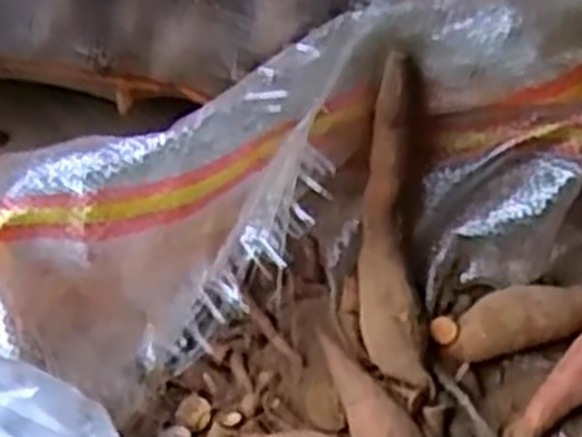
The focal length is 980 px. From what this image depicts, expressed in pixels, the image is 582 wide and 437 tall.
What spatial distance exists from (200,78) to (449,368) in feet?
0.641

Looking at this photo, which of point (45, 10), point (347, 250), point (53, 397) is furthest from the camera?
point (347, 250)

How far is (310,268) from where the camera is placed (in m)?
0.524

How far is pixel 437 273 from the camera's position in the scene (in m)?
0.516

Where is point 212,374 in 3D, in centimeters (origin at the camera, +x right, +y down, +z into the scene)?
(-3.9, 7.8, 48.8)

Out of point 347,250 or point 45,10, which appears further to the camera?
point 347,250

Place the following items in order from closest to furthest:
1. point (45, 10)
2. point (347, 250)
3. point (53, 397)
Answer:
point (53, 397), point (45, 10), point (347, 250)

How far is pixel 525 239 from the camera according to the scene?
0.495 meters

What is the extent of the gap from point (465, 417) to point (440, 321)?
0.160 feet

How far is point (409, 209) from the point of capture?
510 mm

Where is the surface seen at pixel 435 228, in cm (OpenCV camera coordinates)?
(7.7, 0.5, 52.0)

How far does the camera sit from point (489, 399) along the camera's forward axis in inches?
19.95

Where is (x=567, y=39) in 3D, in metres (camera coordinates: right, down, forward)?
(0.128, -0.083, 0.456)

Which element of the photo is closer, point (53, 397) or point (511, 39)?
point (53, 397)

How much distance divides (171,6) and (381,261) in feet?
0.538

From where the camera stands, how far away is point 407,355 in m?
0.479

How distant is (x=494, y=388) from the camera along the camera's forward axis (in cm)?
50.8

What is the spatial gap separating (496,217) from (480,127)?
46 mm

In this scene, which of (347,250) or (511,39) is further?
(347,250)

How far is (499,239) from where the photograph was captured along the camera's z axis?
1.639ft

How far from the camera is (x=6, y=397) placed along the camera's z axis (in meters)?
0.337

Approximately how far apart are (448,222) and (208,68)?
149mm

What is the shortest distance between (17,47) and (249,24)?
11.2 cm
